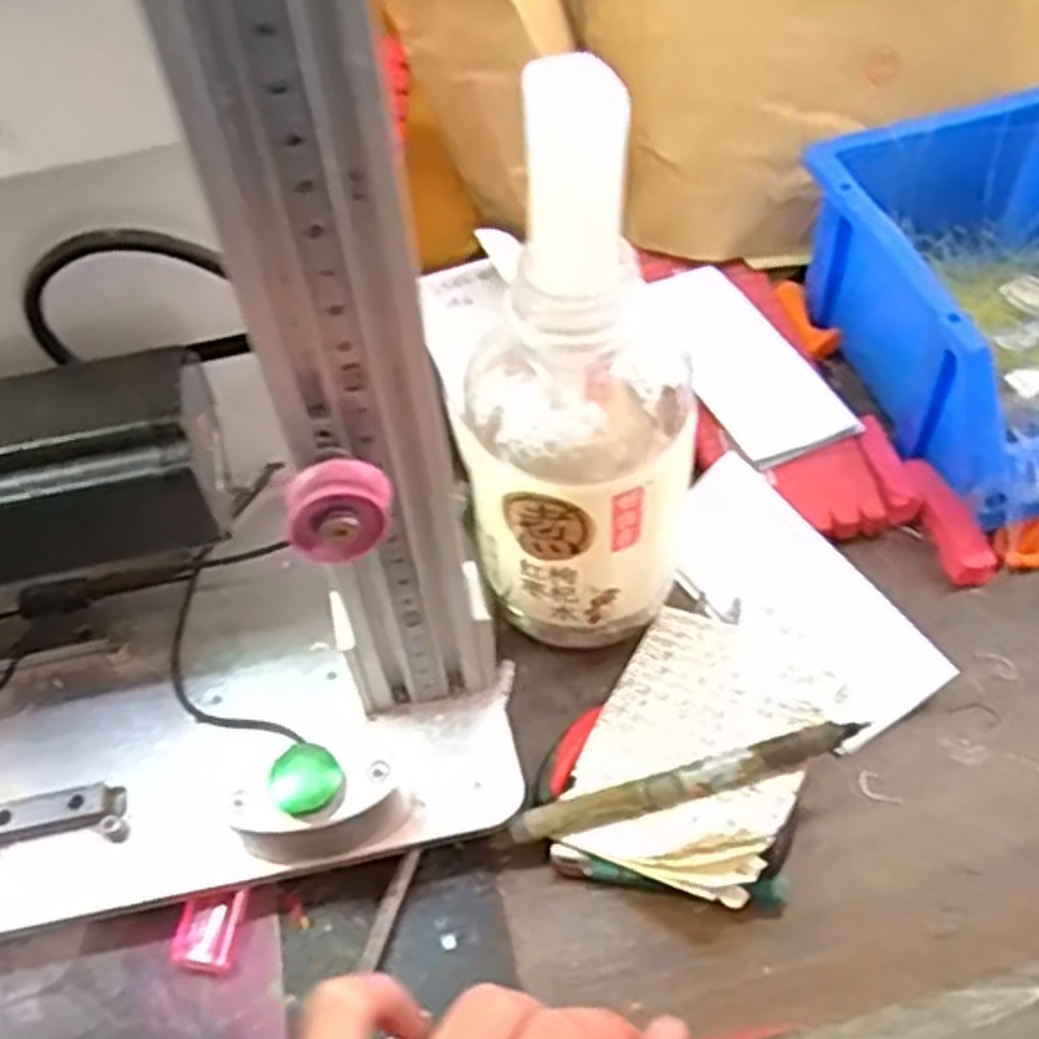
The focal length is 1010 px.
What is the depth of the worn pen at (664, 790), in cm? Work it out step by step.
Edge pixels: (507, 833), (855, 733)
Actual size across the view ≈ 11.8 cm
Size in pixels = sqrt((855 - 507)^2 + (833 - 733)^2) = 362 px
Distance = focal length * actual size / size in pixels = 1010 * 11.8 / 362 = 32.9 cm
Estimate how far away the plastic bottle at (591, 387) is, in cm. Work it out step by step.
Edge pixels: (610, 66), (558, 646)
Actual size across the view ≈ 18.1 cm
Size in pixels = sqrt((610 - 558)^2 + (646 - 66)^2) = 582 px
Distance = focal length * actual size / size in pixels = 1010 * 18.1 / 582 = 31.4 cm
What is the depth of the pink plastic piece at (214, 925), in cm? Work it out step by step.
Edge pixels: (226, 891), (205, 973)
Actual size across the view ≈ 2.8 cm
Size in pixels = sqrt((226 - 205)^2 + (973 - 891)^2) = 85 px
Distance = focal length * actual size / size in pixels = 1010 * 2.8 / 85 = 33.3 cm
